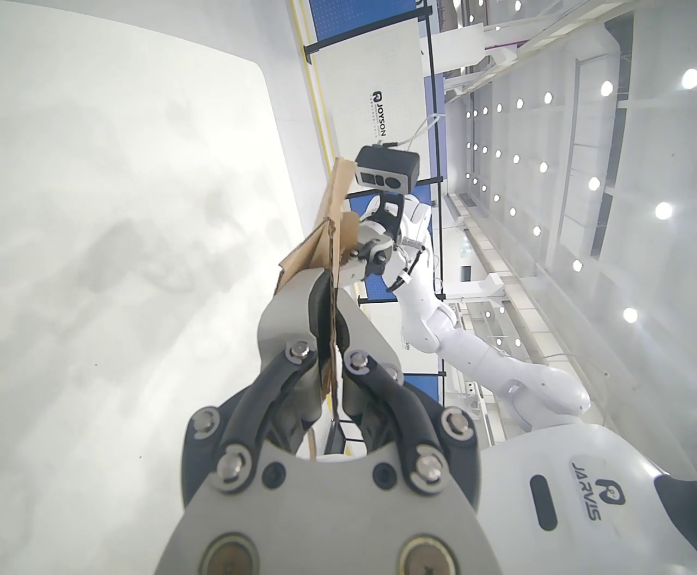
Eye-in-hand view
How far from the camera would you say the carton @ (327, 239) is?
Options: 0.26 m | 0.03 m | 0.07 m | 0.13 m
0.13 m

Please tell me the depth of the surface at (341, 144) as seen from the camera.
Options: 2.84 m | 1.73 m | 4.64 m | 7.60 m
2.84 m

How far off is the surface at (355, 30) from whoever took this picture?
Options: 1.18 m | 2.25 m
2.25 m

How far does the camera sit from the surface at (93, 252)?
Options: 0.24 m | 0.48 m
0.24 m

